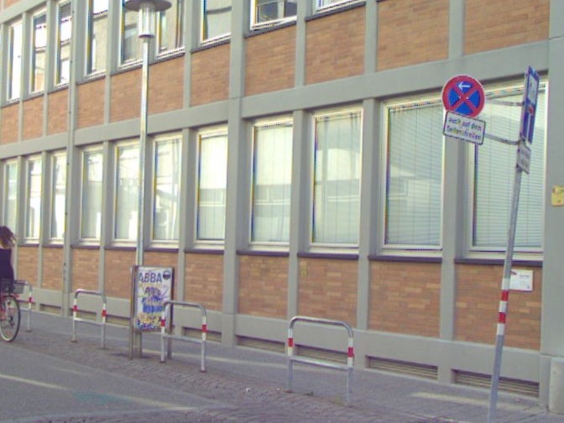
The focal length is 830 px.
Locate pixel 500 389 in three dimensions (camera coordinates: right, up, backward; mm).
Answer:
(2345, -1889, -9734)

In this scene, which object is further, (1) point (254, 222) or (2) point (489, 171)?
(1) point (254, 222)

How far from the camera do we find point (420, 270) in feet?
34.8

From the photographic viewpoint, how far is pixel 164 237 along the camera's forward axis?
574 inches

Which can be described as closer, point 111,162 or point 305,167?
point 305,167

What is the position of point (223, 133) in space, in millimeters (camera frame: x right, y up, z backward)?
(-960, 1213, -13517)

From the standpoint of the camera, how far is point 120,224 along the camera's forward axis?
1559cm

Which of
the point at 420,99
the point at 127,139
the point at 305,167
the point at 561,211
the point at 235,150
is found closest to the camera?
the point at 561,211

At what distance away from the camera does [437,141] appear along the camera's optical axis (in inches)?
419

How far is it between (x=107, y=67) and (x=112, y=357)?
6846 mm

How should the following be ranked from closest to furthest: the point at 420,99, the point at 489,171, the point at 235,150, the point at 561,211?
1. the point at 561,211
2. the point at 489,171
3. the point at 420,99
4. the point at 235,150

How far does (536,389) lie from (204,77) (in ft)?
22.8

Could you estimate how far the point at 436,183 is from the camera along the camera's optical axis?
1069cm

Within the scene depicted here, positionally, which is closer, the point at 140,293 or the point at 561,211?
the point at 561,211

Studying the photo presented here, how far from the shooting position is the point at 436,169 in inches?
419

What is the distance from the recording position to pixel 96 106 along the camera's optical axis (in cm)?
1607

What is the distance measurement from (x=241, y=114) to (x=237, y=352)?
11.4 ft

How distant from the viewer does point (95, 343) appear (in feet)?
40.5

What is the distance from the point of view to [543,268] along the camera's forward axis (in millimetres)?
9502

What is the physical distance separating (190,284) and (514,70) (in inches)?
242

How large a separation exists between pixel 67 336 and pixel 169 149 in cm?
369

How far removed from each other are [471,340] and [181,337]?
501 centimetres

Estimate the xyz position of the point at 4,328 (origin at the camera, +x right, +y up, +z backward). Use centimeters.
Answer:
(-419, -171, -1210)
